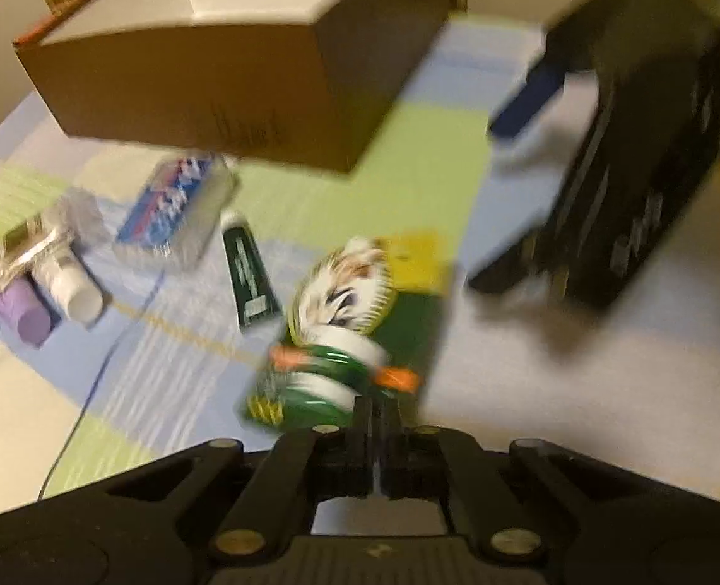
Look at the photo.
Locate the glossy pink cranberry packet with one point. I can't tell, because I don't see any glossy pink cranberry packet.
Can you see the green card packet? yes
